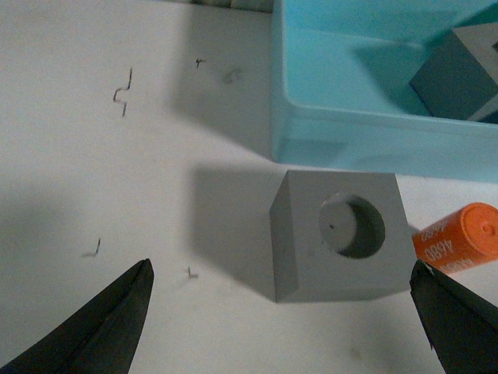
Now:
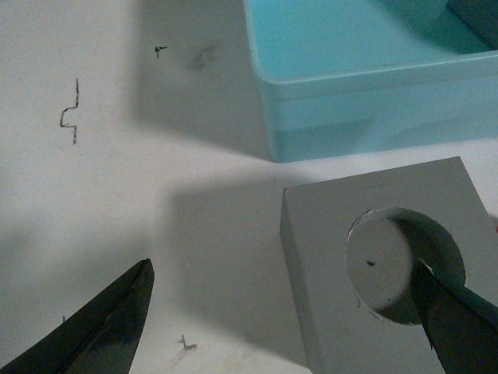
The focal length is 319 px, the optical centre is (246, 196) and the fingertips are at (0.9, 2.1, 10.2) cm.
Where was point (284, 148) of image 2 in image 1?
[285, 151]
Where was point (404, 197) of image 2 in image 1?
[358, 189]
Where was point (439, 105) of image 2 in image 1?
[391, 144]
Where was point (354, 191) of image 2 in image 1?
[330, 180]
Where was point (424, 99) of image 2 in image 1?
[382, 137]
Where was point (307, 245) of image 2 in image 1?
[297, 204]
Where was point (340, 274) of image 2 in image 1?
[314, 225]
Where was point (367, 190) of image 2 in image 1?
[338, 180]
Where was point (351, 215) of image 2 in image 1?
[326, 193]
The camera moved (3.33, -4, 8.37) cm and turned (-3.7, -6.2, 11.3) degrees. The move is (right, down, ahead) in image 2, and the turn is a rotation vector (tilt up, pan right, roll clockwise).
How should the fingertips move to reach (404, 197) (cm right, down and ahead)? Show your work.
Match in image 1: (358, 189)
Lens distortion: small
Corrected for the turn = (358, 189) rotated by (3.7, 6.2, -11.3) degrees = (393, 141)
Shift in y = 141 - 197 = -56 px
Pixels from centre = 141 - 196 = -55 px
Depth = (focal length · move down - pixels from centre · move ahead) / shift = (319 · (-4) - (-55) · 8.37) / (-56) = (-1276 - (-460.35)) / (-56) = -815.65 / (-56) = 14.6 cm
Right of the camera = (x - centre x) · depth / focal length = (404 - 246) · 14.6 / 319 = 7.2 cm
Down from the camera = (y - centre y) · depth / focal length = (197 - 196) · 14.6 / 319 = 0.0 cm
From the fingertips = (right, down, depth) - fingertips = (7.2, 0.0, 14.6) - (0.9, 2.1, 10.2) = (6.3, -2.1, 4.4) cm
Would the fingertips close on that exact spot? no
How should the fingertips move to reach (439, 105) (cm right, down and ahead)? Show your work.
Match in image 1: (391, 144)
Lens distortion: small
Corrected for the turn = (391, 144) rotated by (3.7, 6.2, -11.3) degrees = (421, 86)
Shift in y = 86 - 105 = -19 px
Pixels from centre = 86 - 196 = -110 px
Depth = (focal length · move down - pixels from centre · move ahead) / shift = (319 · (-4) - (-110) · 8.37) / (-19) = (-1276 - (-920.7)) / (-19) = -355.3 / (-19) = 18.7 cm
Right of the camera = (x - centre x) · depth / focal length = (439 - 246) · 18.7 / 319 = 11.3 cm
Down from the camera = (y - centre y) · depth / focal length = (105 - 196) · 18.7 / 319 = -5.3 cm
From the fingertips = (right, down, depth) - fingertips = (11.3, -5.3, 18.7) - (0.9, 2.1, 10.2) = (10.4, -7.4, 8.5) cm
Would the fingertips close on that exact spot? no
